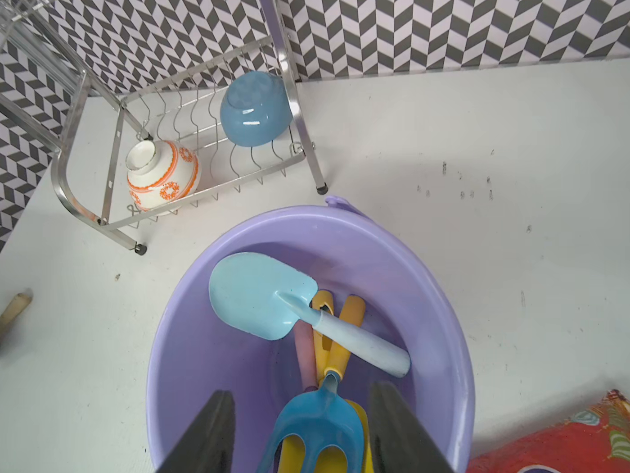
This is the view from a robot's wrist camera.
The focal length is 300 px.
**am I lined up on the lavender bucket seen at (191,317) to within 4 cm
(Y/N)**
N.

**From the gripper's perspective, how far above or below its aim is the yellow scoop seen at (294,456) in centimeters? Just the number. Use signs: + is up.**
-15.5

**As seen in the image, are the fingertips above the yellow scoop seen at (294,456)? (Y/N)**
Y.

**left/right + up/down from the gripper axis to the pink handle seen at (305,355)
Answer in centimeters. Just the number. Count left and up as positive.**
-2.2, -15.9

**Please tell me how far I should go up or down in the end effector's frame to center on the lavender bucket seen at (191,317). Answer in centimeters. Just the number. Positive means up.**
-7.9

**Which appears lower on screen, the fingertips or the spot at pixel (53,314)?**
The fingertips.

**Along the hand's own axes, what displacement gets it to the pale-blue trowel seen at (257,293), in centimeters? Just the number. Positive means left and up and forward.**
2.3, -7.7, 14.6

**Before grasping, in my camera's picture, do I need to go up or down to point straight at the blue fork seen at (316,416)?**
down

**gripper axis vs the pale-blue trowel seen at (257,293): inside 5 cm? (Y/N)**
N.

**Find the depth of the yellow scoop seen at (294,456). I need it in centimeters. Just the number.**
22.5

